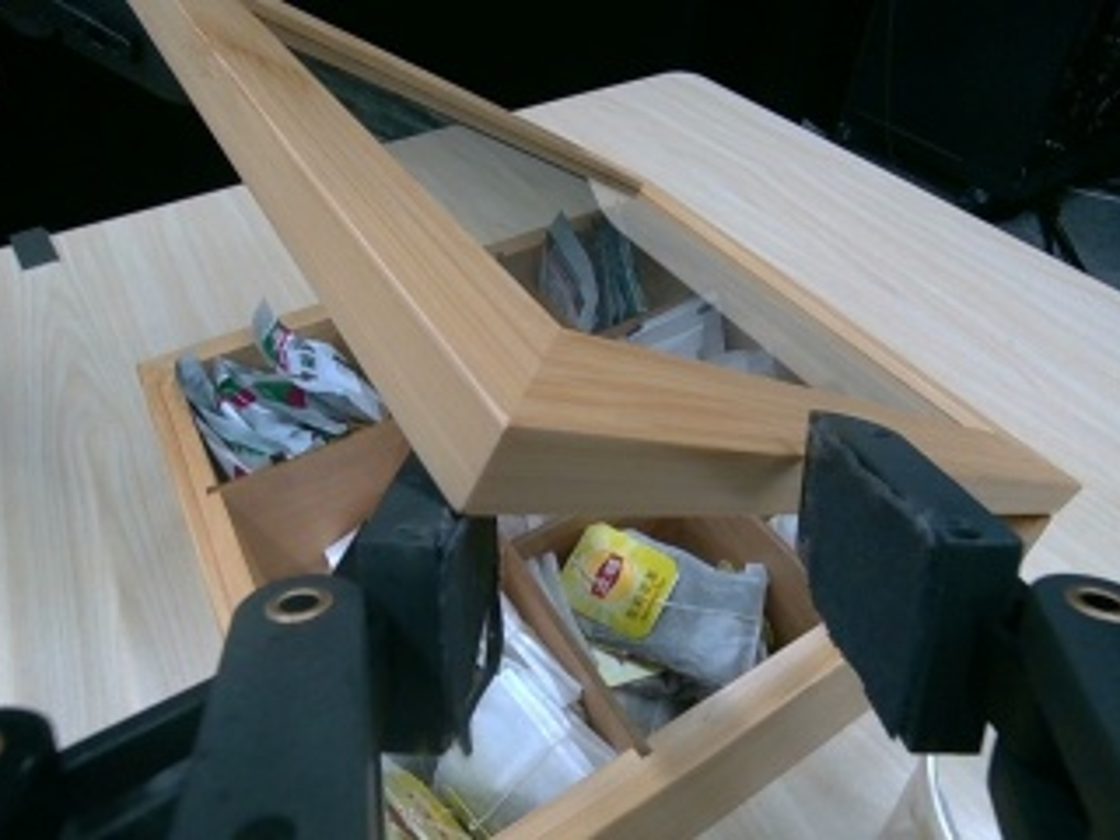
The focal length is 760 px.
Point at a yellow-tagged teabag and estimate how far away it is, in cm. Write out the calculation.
Position in the image: (617, 568)
Endpoints: (572, 558), (663, 603)
Apparent size = √((663 - 572)² + (603 - 558)²) = 102 px
Physical size ≈ 3.1 cm
Distance = focal length × physical size / apparent size = 760 × 3.1 / 102 = 23.1 cm
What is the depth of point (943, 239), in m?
0.49
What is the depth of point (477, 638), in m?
0.08
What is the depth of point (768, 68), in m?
1.56
